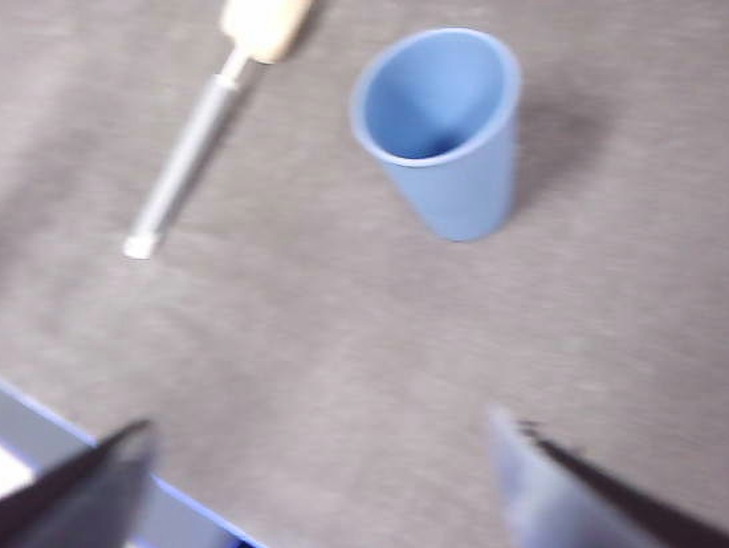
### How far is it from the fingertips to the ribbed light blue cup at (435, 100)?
0.284 m

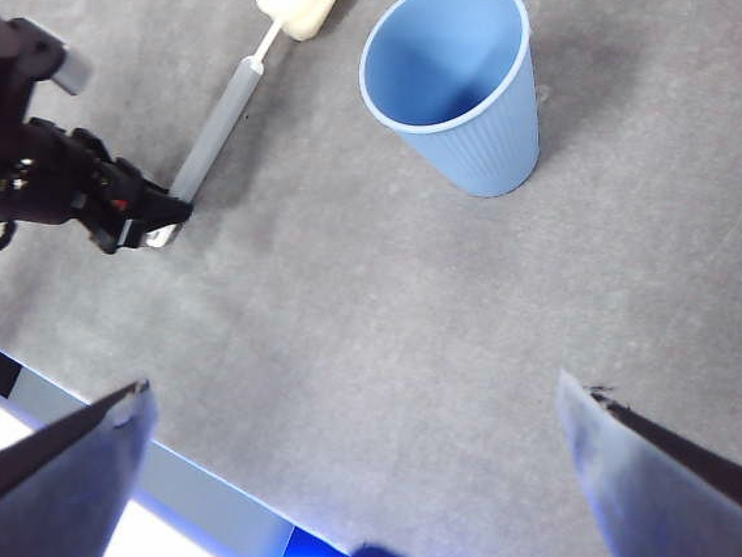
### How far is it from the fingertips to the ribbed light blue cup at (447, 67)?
0.263 m

